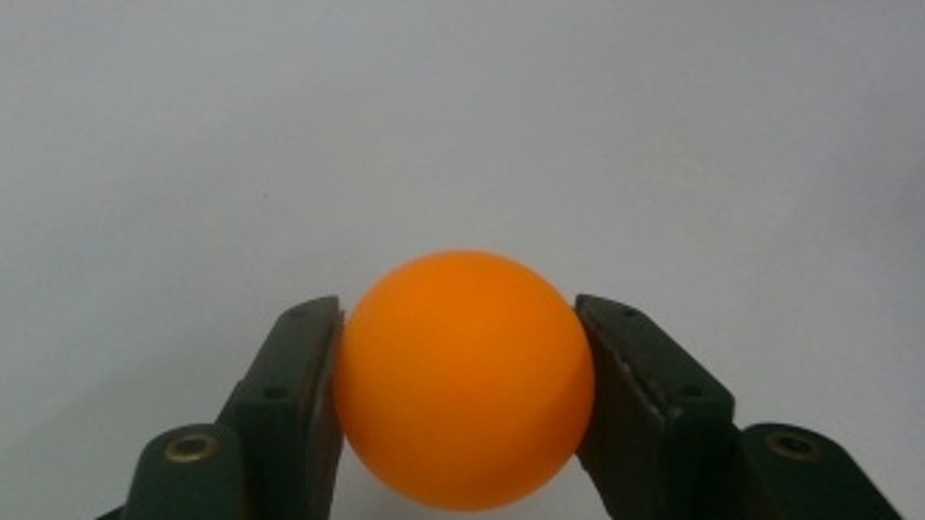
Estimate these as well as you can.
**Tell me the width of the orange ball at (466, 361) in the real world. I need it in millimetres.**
34 mm

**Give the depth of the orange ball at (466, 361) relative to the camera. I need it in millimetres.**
67 mm

